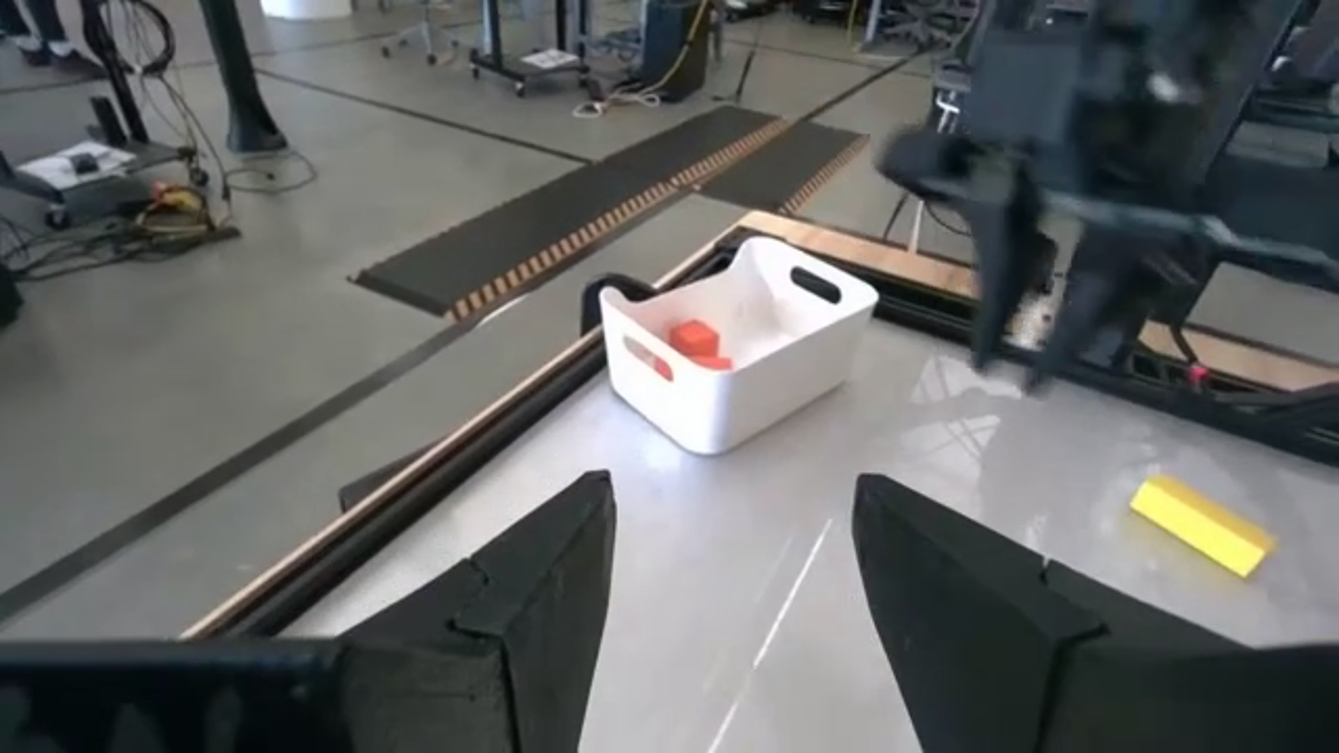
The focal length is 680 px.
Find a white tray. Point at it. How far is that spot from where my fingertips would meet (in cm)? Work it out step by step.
Where the fingertips would meet: at (738, 501), depth ~ 11.0 cm
White tray: at (737, 388), depth ~ 46.5 cm
Ahead = object depth - fingertip depth = 46.5 - 11.0 = 35.5 cm
Right of the fingertips ~ 3.2 cm
Down from the fingertips ~ -1.6 cm
Total distance = sqrt(ahead**2 + right**2 + down**2) = sqrt(35.5**2 + 3.2**2 + (-1.6)**2) = 35.7 cm
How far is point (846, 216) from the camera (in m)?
3.083
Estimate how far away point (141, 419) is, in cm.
173.2
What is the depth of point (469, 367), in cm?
200.4
